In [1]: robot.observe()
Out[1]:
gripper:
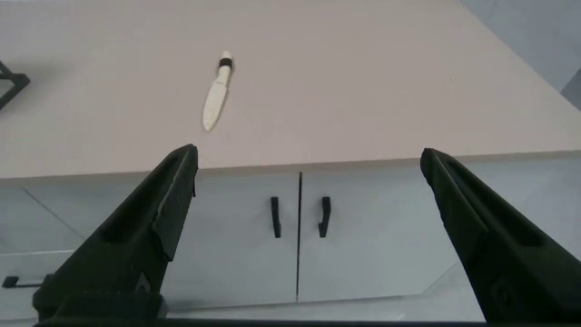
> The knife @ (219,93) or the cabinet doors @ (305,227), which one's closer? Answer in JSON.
{"result": "knife"}
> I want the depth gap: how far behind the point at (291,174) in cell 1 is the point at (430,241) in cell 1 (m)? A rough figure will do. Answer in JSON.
{"result_m": 0.17}
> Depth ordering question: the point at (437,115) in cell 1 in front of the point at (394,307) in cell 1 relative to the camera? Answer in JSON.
{"result": true}
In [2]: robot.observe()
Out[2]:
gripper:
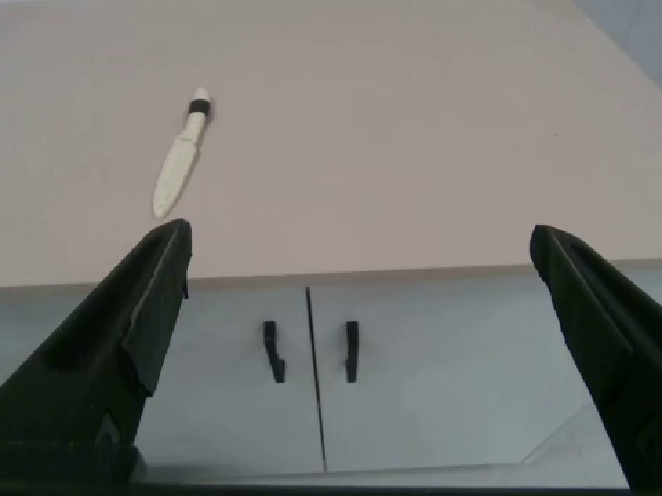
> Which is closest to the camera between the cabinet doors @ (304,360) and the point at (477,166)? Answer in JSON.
{"result": "point at (477,166)"}
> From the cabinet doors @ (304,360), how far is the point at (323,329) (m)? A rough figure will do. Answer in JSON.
{"result_m": 0.07}
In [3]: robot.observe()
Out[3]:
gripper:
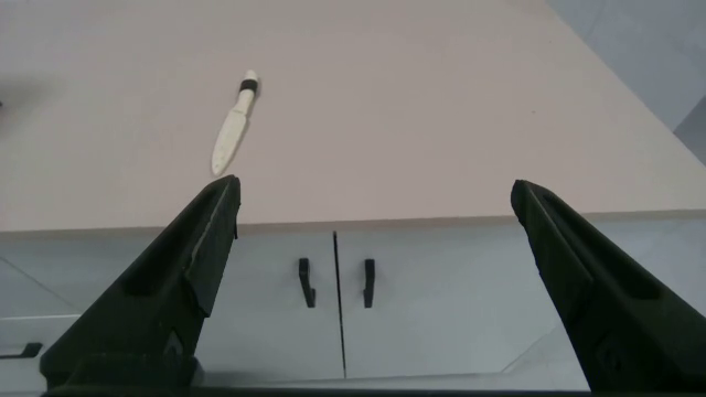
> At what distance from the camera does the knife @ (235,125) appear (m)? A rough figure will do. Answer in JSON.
{"result_m": 0.44}
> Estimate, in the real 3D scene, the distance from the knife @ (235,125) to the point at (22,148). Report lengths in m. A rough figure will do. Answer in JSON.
{"result_m": 0.23}
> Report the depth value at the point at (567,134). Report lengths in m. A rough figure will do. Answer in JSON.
{"result_m": 0.44}
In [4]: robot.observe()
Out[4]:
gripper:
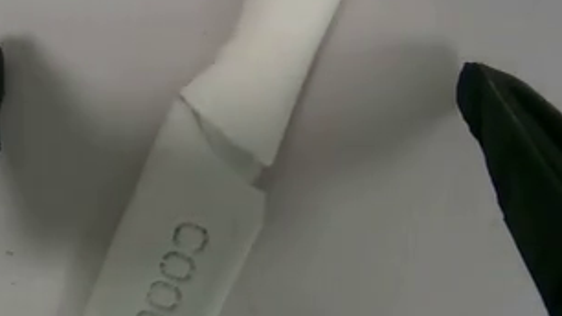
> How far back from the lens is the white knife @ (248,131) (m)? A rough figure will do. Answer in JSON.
{"result_m": 0.13}
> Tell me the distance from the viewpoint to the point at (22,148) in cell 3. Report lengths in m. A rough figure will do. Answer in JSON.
{"result_m": 0.40}
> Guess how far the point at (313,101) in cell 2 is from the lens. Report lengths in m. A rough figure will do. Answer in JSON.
{"result_m": 0.51}
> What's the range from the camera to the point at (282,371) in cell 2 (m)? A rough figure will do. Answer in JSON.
{"result_m": 0.50}
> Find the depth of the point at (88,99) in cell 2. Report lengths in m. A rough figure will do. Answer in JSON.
{"result_m": 0.50}
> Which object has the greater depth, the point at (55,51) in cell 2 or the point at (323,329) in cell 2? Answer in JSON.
{"result": "point at (55,51) in cell 2"}
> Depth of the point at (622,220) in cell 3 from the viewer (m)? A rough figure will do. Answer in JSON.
{"result_m": 0.38}
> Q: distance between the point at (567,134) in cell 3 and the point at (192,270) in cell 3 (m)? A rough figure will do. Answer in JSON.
{"result_m": 0.48}
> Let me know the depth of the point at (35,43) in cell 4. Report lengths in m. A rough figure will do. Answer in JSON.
{"result_m": 0.12}
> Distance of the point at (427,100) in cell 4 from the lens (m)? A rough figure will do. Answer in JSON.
{"result_m": 0.14}
